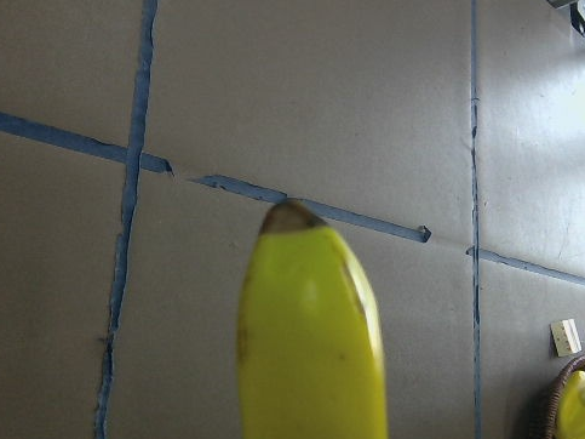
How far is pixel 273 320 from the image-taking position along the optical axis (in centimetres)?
13.5

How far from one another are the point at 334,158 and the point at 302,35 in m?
0.102

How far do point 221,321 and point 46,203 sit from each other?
13.2 centimetres

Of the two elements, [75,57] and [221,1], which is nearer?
[75,57]

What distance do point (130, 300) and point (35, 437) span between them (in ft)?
0.280

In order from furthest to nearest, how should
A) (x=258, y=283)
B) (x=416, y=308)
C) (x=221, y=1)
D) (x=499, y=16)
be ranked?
1. (x=499, y=16)
2. (x=416, y=308)
3. (x=221, y=1)
4. (x=258, y=283)

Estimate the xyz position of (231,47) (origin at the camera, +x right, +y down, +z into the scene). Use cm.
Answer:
(-4.3, -12.3, 40.6)

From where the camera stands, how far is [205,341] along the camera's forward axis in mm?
361

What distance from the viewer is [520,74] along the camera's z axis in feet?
2.372

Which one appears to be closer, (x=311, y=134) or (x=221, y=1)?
(x=221, y=1)

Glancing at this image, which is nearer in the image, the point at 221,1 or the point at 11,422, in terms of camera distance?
the point at 11,422

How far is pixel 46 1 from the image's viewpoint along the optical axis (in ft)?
1.049

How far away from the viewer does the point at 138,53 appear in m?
0.355

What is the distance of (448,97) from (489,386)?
1.001ft

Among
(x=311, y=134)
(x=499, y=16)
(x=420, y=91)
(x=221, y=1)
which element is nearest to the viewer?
(x=221, y=1)

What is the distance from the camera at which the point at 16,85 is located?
30.3 centimetres

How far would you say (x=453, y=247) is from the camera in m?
0.569

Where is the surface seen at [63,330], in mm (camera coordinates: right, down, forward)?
(-123, 60, 303)

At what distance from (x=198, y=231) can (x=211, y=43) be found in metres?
0.133

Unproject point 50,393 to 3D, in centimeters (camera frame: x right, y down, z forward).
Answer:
(-12.7, 9.1, 29.4)

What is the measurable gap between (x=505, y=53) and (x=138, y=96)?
1.701ft

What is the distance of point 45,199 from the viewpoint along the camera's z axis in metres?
0.305

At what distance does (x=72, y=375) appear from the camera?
0.992 ft
